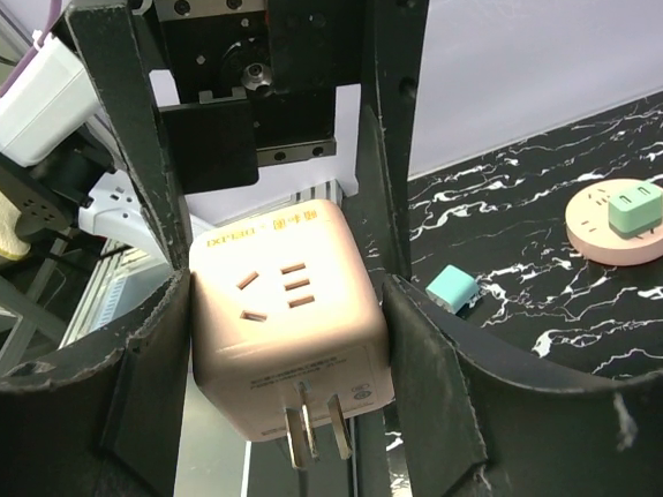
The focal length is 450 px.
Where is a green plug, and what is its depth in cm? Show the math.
Position in the image: (635, 208)
Edge pixels: (635, 185), (635, 235)
Size in pixels = 235 - 185 = 50 px
Actual size ~ 5.1 cm
Depth = focal length * actual size / size in pixels = 450 * 5.1 / 50 = 45.9 cm
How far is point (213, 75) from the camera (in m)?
0.196
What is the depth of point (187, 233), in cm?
17.9
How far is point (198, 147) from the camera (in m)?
0.208
